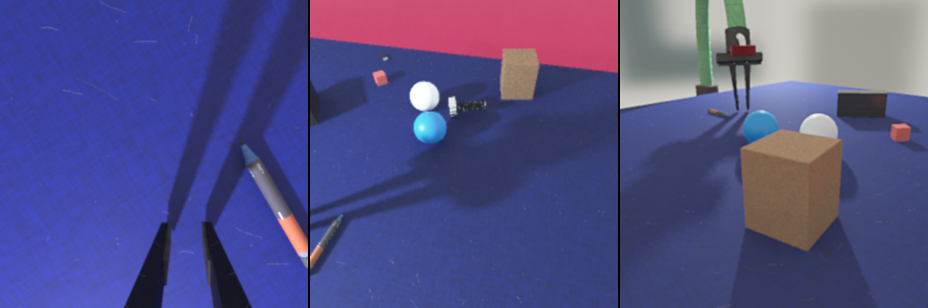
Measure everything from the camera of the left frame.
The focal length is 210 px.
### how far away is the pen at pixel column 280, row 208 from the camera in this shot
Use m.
I'd say 0.131 m.

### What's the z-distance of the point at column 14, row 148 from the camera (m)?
Around 0.168 m.

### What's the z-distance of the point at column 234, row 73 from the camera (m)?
The depth is 0.141 m.

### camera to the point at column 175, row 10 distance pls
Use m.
0.146 m or so.

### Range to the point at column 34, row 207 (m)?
Estimated at 0.168 m.

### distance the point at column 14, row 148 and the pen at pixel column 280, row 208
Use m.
Estimated: 0.194 m.

